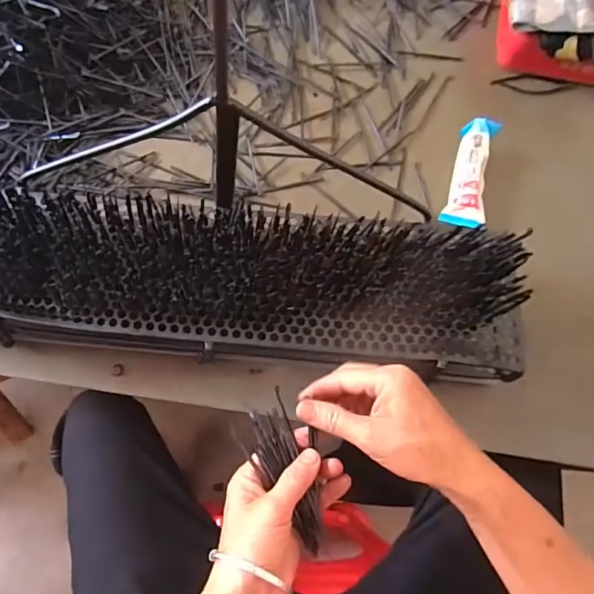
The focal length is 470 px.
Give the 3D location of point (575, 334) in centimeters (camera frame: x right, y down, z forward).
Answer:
(31.7, 4.3, 61.3)

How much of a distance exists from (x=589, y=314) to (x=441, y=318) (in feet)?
0.852

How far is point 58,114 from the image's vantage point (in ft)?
1.904

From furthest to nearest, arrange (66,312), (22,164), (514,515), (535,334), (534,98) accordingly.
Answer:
(534,98)
(535,334)
(22,164)
(66,312)
(514,515)

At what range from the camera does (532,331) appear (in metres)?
0.621

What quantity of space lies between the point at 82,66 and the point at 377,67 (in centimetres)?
39.7

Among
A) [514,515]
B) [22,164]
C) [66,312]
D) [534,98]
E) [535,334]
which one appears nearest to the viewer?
[514,515]

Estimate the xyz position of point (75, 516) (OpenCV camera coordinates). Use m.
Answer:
(-0.244, 0.241, 0.488)

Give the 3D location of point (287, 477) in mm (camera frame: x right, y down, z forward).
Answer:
(-10, 138, 366)

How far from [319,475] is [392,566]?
21.0 cm

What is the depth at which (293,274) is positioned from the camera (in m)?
0.458

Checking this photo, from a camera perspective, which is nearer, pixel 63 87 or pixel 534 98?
pixel 63 87

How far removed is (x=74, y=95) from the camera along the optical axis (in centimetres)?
57.8

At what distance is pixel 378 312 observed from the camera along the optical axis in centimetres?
46.3

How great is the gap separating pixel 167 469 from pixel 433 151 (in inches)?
20.01

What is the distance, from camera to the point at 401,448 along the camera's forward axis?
1.127 feet

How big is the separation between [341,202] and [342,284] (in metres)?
0.168

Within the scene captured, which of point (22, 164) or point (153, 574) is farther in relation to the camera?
point (22, 164)

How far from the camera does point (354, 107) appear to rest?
64.6cm

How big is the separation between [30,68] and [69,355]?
1.191 feet

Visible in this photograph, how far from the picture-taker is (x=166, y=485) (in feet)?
1.656

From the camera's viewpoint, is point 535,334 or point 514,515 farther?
point 535,334

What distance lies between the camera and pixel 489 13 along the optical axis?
0.750m
